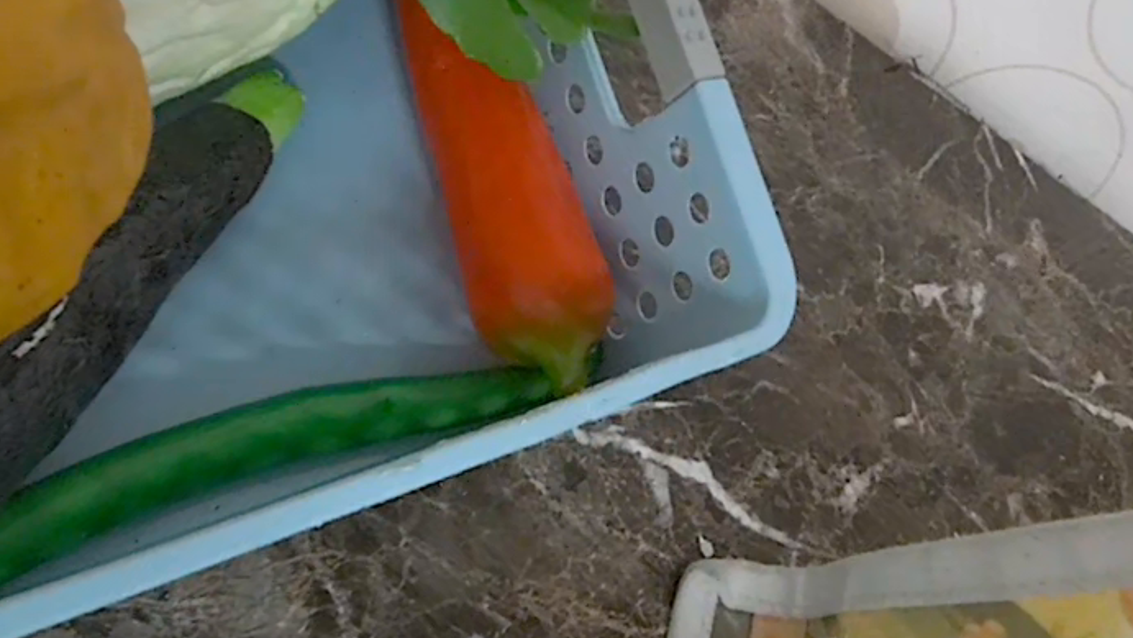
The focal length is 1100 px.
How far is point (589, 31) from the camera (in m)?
0.302
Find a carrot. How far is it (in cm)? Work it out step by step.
Pixel: (520, 225)
Endpoints: (440, 183), (558, 151)
Span in pixels = √((558 − 440)² + (183 − 151)²) = 122 px
Real span ≈ 3.3 cm
Distance from the camera = focal length × real span / span in pixels = 1100 × 3.3 / 122 = 29.8 cm
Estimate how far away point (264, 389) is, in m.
0.273
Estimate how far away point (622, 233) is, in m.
0.308
